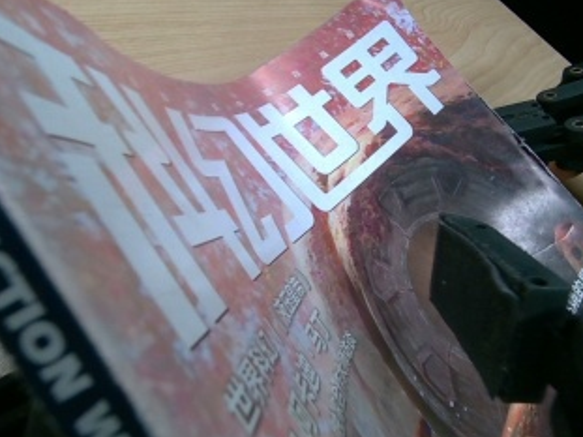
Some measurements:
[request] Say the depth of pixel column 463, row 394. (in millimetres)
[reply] 114
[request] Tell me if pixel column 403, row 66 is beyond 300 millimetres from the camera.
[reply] No.
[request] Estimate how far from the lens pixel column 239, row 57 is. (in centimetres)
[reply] 16.9
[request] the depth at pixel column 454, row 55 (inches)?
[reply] 10.8
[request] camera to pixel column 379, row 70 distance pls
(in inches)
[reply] 5.9
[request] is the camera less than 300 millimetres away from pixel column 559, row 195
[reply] Yes.
